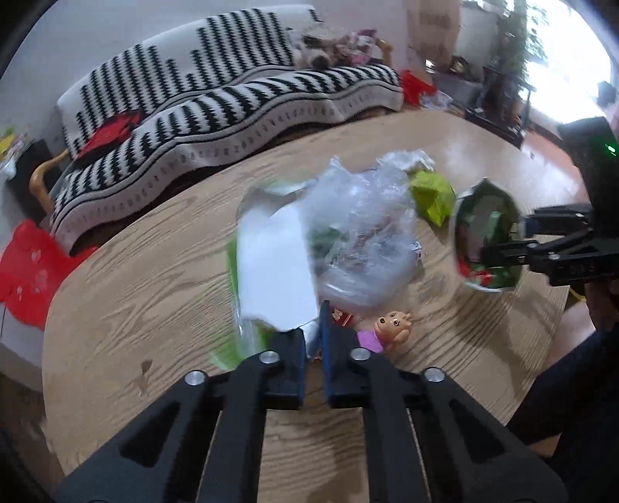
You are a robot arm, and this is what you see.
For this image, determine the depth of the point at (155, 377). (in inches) 7
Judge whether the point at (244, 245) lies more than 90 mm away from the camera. Yes
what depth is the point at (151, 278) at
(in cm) 27
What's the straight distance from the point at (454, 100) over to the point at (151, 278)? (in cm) 288
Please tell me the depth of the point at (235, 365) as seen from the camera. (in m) 0.20
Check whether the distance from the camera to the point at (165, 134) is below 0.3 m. No
